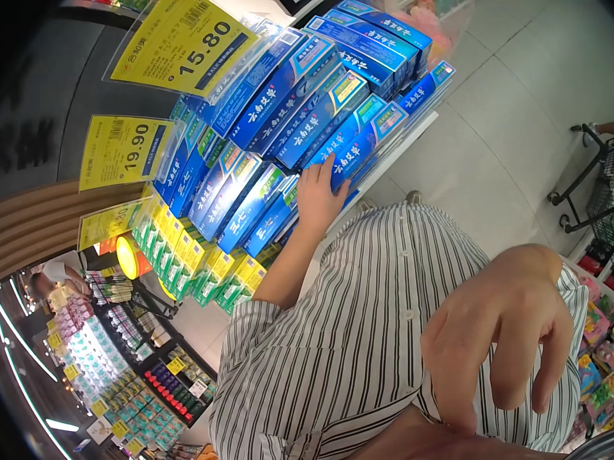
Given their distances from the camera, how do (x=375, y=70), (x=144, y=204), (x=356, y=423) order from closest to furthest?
(x=356, y=423) → (x=375, y=70) → (x=144, y=204)

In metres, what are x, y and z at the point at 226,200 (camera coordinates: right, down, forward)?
(-0.162, -0.059, 0.449)

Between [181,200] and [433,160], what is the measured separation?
120.5cm

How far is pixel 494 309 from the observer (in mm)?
84

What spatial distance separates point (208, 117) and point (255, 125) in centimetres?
10.9

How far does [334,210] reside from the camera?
42.2 cm

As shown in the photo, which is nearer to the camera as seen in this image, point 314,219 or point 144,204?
point 314,219

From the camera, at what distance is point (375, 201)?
1.34 metres

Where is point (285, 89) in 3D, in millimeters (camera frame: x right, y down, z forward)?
(-37, -209, 304)

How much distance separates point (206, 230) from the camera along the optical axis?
484 mm

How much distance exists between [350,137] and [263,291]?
340mm

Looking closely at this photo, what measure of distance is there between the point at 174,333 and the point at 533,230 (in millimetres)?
3601

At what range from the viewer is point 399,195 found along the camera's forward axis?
49.96 inches

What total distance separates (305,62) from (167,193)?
1.313 feet

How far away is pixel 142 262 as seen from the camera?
0.59 metres

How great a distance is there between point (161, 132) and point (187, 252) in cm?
27.4

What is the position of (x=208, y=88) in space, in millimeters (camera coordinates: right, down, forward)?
(-176, -243, 326)

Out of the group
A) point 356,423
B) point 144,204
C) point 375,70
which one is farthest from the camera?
point 144,204

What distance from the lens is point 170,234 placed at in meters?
0.50

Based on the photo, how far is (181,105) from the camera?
407 millimetres

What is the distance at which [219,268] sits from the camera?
0.54 m

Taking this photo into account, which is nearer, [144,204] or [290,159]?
[290,159]
